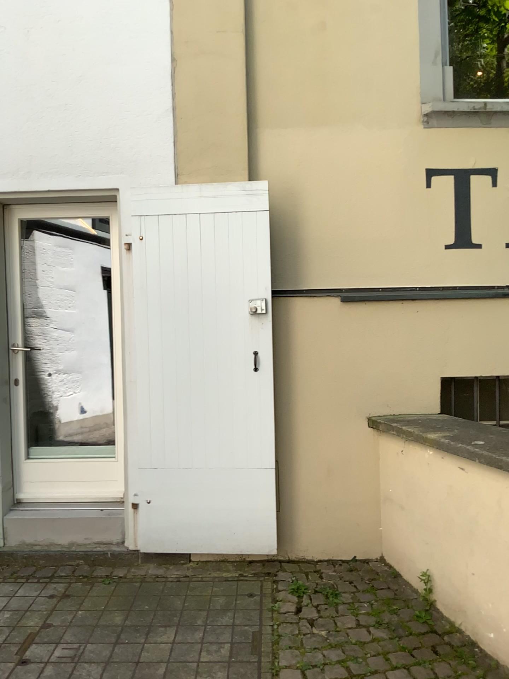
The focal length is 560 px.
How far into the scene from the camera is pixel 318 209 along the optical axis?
337cm

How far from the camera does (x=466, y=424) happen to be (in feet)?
9.22

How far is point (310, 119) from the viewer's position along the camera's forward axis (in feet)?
11.0

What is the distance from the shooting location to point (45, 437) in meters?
3.49

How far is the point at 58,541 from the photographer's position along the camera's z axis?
3.32 meters

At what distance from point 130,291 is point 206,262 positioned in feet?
1.54

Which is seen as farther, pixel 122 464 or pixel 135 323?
pixel 122 464

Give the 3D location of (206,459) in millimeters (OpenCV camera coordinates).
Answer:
(-270, 672, 3129)

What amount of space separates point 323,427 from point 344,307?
2.31 feet

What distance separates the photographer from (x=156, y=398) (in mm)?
3150

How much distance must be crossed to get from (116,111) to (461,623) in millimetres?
3161

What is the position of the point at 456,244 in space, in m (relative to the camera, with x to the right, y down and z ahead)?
(1.21, -0.57, 3.42)

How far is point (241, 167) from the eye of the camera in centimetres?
322

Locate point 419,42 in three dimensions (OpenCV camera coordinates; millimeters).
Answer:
(975, -1761, 3371)

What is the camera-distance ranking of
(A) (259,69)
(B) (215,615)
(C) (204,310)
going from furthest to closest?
(A) (259,69) → (C) (204,310) → (B) (215,615)

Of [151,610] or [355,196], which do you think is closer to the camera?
[151,610]

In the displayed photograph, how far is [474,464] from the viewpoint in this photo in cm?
239

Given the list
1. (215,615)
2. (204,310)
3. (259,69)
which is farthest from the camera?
(259,69)

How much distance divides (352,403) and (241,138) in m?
1.66

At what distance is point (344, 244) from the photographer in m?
3.38

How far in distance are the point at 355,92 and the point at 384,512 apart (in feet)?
8.09

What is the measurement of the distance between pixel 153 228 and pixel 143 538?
5.73 feet
